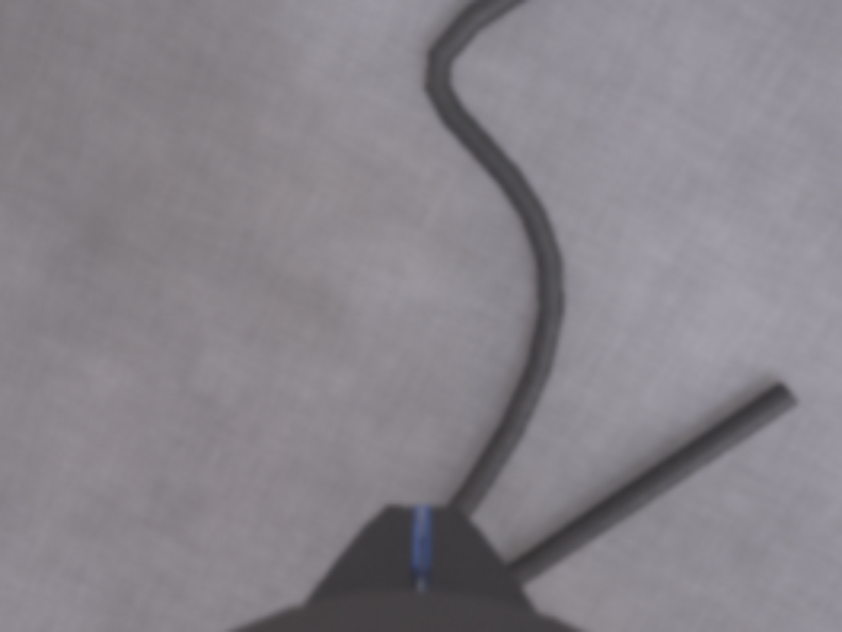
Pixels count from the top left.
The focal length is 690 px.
The hand is nearer to either the spot at <591, 461> or the spot at <282, 27>, and that one is the spot at <591, 461>.
